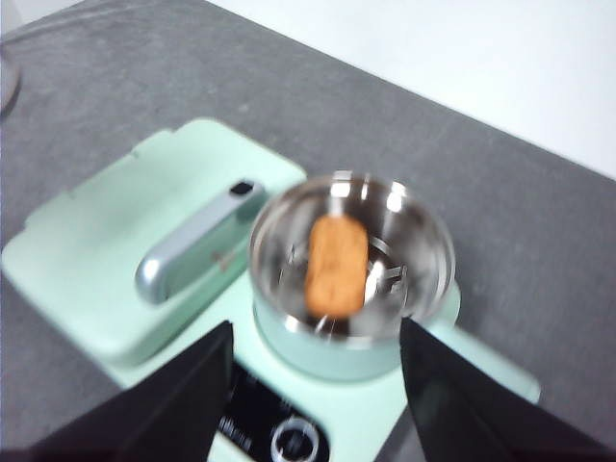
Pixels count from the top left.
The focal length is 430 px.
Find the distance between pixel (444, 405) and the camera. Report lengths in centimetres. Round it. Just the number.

9

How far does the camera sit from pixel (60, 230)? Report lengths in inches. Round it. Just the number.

15

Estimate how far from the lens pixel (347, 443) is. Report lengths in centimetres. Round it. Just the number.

32

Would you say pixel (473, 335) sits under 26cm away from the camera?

no

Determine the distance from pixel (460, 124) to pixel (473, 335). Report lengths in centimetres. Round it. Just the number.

34

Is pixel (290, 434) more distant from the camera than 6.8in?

yes

